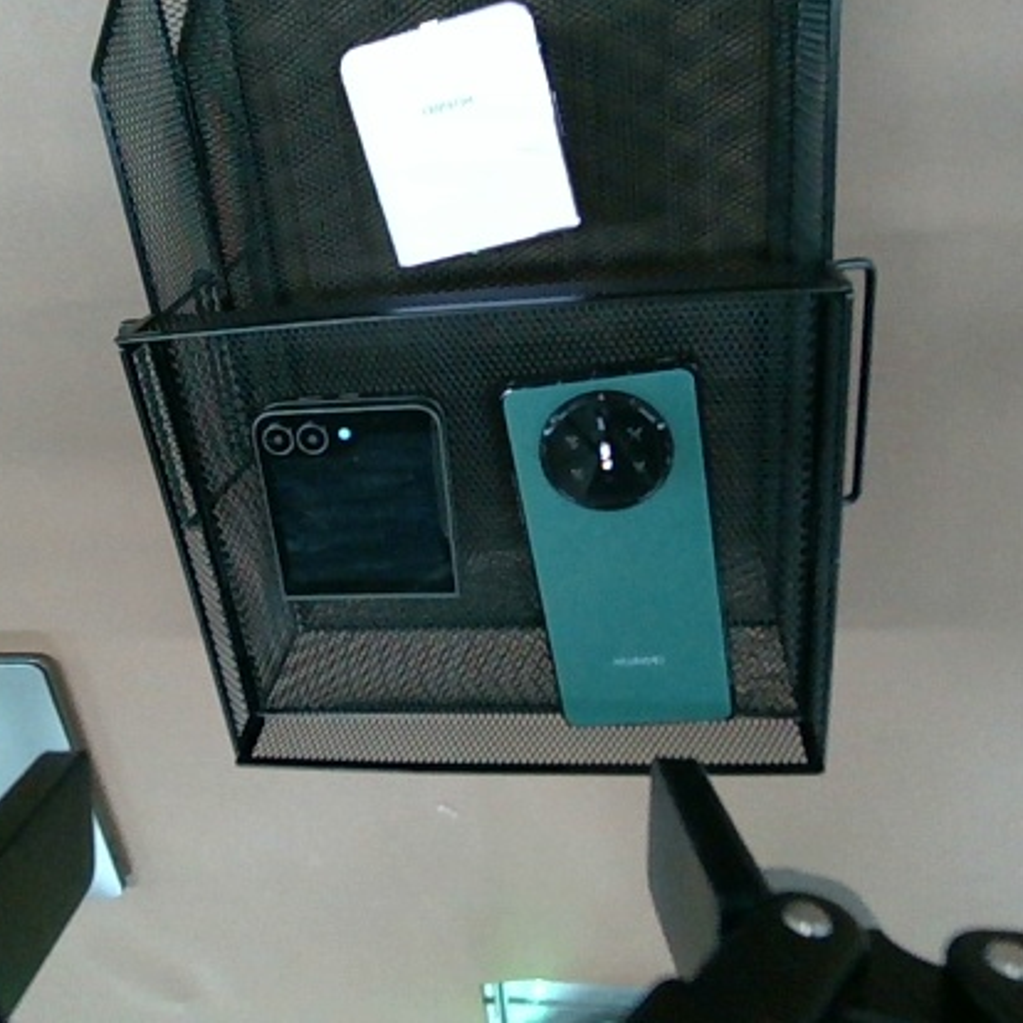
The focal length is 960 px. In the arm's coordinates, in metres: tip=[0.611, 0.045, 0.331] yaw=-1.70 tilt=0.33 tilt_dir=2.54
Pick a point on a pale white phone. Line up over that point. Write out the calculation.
Pale white phone: pixel (458, 132)
Spot straight below the gripper: (494, 378)
Error right in the image ≈ -0.019 m
Error up in the image ≈ 0.081 m
Image right, in the arm's axes = (cos(yaw), sin(yaw)) = (cos(-1.70), sin(-1.70)) = (-0.129, -0.992)
Image up, in the arm's axes = (-sin(yaw), cos(yaw)) = (0.992, -0.129)
Move = error right × image right + error up × image up = -0.019 × (-0.129, -0.992) + 0.081 × (0.992, -0.129) = (0.083, 0.008) m
New position = tip + move = (0.611, 0.045) + (0.083, 0.008) = (0.694, 0.053) m
Distance to move = √(0.083² + 0.008²) = 0.083 m
Already lined up (within 0.02 m)? 0.083 ≥ 0.02, so no
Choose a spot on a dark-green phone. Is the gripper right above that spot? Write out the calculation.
Dark-green phone: pixel (616, 547)
Spot straight below the gripper: (494, 378)
Error right in the image ≈ 0.048 m
Error up in the image ≈ -0.058 m
Image right, in the arm's axes = (cos(yaw), sin(yaw)) = (cos(-1.70), sin(-1.70)) = (-0.129, -0.992)
Image up, in the arm's axes = (-sin(yaw), cos(yaw)) = (0.992, -0.129)
Move = error right × image right + error up × image up = 0.048 × (-0.129, -0.992) + (-0.058) × (0.992, -0.129) = (-0.064, -0.040) m
New position = tip + move = (0.611, 0.045) + (-0.064, -0.040) = (0.547, 0.005) m
Distance to move = √((-0.064)² + (-0.040)²) = 0.075 m
Lined up (within 0.02 m)? 0.075 ≥ 0.02, so no
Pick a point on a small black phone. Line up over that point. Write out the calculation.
Small black phone: pixel (354, 502)
Spot straight below the gripper: (494, 378)
Error right in the image ≈ -0.052 m
Error up in the image ≈ -0.050 m
Image right, in the arm's axes = (cos(yaw), sin(yaw)) = (cos(-1.70), sin(-1.70)) = (-0.129, -0.992)
Image up, in the arm's axes = (-sin(yaw), cos(yaw)) = (0.992, -0.129)
Move = error right × image right + error up × image up = -0.052 × (-0.129, -0.992) + (-0.050) × (0.992, -0.129) = (-0.043, 0.058) m
New position = tip + move = (0.611, 0.045) + (-0.043, 0.058) = (0.568, 0.103) m
Distance to move = √((-0.043)² + 0.058²) = 0.072 m
Already lined up (within 0.02 m)? 0.072 ≥ 0.02, so no
